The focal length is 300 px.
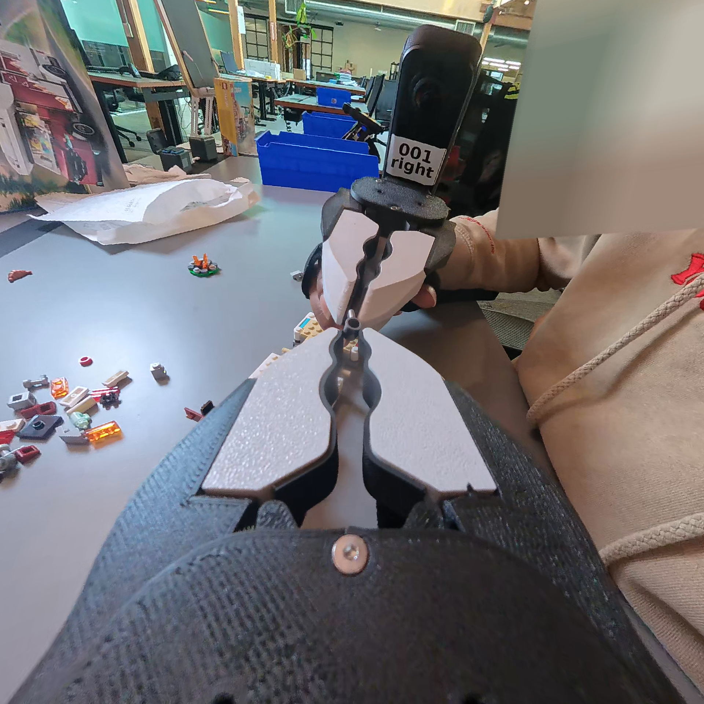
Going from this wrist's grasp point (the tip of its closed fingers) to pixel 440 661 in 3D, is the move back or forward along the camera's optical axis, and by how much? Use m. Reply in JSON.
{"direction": "back", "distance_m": 0.105}

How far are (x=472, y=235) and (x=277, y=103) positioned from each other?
9.696ft

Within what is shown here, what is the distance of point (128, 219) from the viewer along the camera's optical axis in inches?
14.40

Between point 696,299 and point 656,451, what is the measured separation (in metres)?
0.086

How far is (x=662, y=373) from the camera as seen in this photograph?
0.546 feet

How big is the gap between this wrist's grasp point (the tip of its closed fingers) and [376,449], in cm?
7.9

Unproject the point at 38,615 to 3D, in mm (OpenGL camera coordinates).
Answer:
(-140, -118, -132)

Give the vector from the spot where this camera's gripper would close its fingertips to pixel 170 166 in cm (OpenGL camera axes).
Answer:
(-44.7, 44.7, -58.3)

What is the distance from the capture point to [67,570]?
0.144m

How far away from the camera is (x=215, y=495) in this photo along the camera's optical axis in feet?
0.206

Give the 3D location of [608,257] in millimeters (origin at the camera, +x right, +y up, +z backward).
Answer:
(191, 70, -221)

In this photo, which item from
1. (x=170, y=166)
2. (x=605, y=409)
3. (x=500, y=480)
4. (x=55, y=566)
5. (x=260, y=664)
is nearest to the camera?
(x=260, y=664)

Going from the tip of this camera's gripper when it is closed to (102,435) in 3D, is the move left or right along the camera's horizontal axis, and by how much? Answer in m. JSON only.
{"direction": "left", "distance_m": 0.163}

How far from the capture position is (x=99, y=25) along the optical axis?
3708mm

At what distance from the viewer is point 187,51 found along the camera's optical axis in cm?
85.3

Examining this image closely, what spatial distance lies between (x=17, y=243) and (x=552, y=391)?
596 millimetres

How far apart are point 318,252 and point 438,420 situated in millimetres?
146

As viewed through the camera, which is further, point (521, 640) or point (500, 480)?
point (500, 480)

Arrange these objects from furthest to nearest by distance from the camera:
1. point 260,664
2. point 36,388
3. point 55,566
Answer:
point 36,388 → point 55,566 → point 260,664

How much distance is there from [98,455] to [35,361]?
119mm

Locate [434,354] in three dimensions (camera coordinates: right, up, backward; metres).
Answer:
(0.082, -0.002, -0.293)

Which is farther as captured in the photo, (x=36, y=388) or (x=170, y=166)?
(x=170, y=166)

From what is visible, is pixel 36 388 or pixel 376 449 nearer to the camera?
pixel 376 449

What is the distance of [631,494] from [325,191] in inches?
28.35

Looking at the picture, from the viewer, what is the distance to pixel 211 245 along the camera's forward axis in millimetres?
415

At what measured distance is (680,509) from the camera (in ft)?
0.459

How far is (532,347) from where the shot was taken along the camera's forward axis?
0.266 meters
